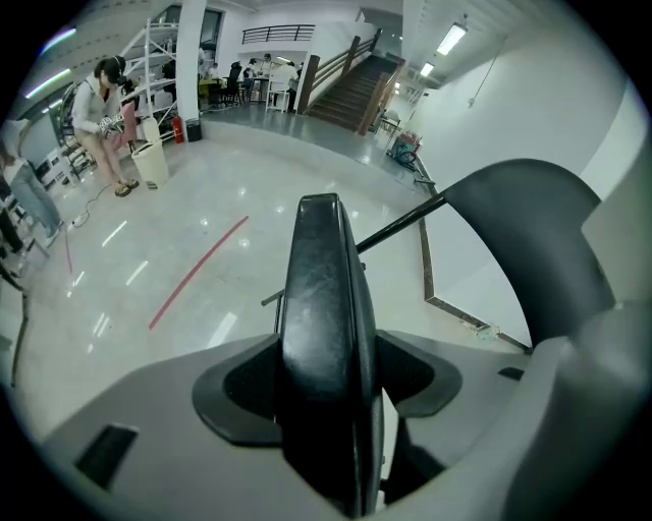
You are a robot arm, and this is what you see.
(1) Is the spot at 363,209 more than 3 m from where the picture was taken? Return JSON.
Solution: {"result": false}
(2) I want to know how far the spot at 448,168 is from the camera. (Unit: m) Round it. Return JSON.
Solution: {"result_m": 1.4}
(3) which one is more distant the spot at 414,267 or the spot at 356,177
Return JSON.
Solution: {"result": "spot at 356,177"}
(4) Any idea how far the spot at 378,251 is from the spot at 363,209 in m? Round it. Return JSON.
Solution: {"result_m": 0.5}
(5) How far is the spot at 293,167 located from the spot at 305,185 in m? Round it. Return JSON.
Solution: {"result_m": 0.4}
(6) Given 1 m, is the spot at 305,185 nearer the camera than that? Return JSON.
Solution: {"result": false}
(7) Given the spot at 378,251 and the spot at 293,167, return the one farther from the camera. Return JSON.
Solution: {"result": "spot at 293,167"}
